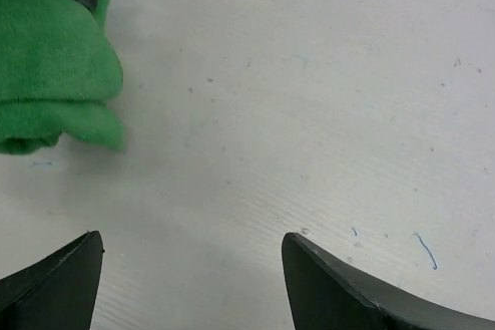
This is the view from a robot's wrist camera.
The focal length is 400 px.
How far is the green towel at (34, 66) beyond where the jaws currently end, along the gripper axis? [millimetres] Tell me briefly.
About 75 mm along the axis.
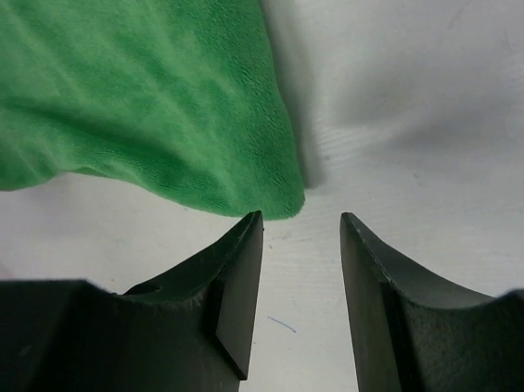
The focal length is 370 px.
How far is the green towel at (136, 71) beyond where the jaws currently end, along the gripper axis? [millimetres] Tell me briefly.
About 84 mm along the axis.
